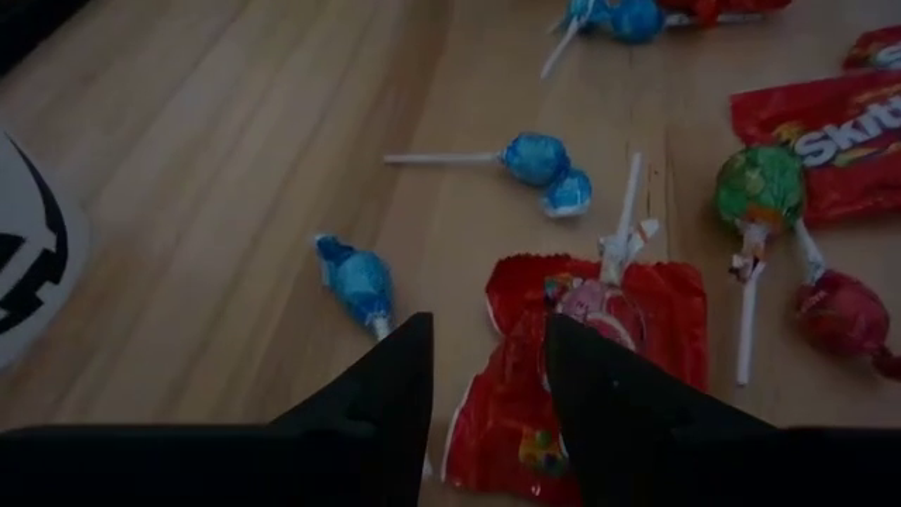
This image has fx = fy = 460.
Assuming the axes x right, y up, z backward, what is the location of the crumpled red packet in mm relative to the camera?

(16, -36, -128)

